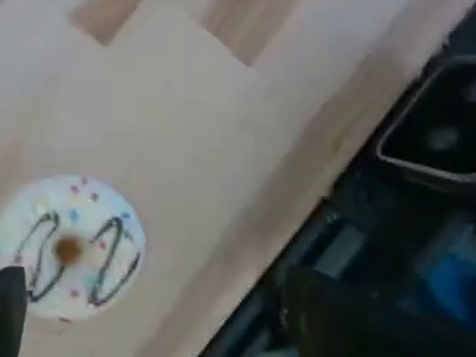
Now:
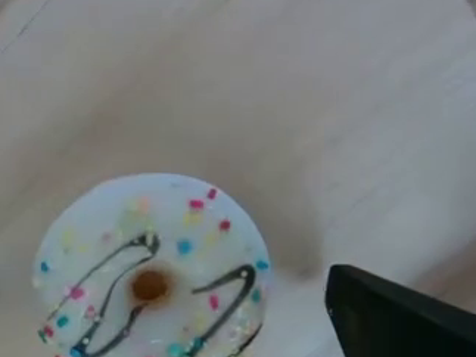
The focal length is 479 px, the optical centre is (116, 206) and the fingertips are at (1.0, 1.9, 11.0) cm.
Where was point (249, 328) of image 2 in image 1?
[131, 256]
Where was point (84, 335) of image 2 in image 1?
[30, 284]
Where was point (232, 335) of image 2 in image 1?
[121, 263]
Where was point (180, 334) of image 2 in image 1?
[90, 271]
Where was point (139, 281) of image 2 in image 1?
[56, 243]
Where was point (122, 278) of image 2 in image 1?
[45, 244]
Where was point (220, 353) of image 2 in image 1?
[117, 277]
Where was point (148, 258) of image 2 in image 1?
[55, 228]
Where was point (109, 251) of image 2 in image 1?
[30, 228]
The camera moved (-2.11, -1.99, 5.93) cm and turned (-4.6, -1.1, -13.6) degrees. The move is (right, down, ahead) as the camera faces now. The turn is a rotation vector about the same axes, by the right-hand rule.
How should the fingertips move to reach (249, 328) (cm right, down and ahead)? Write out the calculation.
Same point in image 1: (131, 256)
Lens distortion: small
Corrected for the turn = (131, 256) rotated by (4.6, 1.1, 13.6) degrees = (132, 221)
Disparity in x = 132 - 249 = -117 px
Pixels from centre = 132 - 116 = 16 px
Depth = (focal length · move right - pixels from centre · move ahead) / disparity = (479 · (-2.11) - 16 · 5.93) / (-117) = (-1010.69 - 94.88) / (-117) = -1105.57 / (-117) = 9.4 cm
Right of the camera = (x - centre x) · depth / focal length = (249 - 116) · 9.4 / 479 = 2.6 cm
Down from the camera = (y - centre y) · depth / focal length = (328 - 206) · 9.4 / 479 = 2.4 cm
From the fingertips = (right, down, depth) - fingertips = (2.6, 2.4, 9.4) - (1.0, 1.9, 11.0) = (1.6, 0.5, -1.6) cm
If I closed now, would that point be between the fingertips? yes
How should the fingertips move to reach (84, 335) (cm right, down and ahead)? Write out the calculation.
Same point in image 1: (30, 284)
Lens distortion: small
Corrected for the turn = (30, 284) rotated by (4.6, 1.1, 13.6) degrees = (29, 224)
Disparity in y = 224 - 335 = -111 px
Pixels from centre = 224 - 206 = 18 px
Depth = (focal length · move down - pixels from centre · move ahead) / disparity = (479 · (-1.99) - 18 · 5.93) / (-111) = (-953.21 - 106.74) / (-111) = -1059.95 / (-111) = 9.5 cm
Right of the camera = (x - centre x) · depth / focal length = (84 - 116) · 9.5 / 479 = -0.6 cm
Down from the camera = (y - centre y) · depth / focal length = (335 - 206) · 9.5 / 479 = 2.6 cm
From the fingertips = (right, down, depth) - fingertips = (-0.6, 2.6, 9.5) - (1.0, 1.9, 11.0) = (-1.6, 0.7, -1.5) cm
If I closed now, would that point be between the fingertips? yes
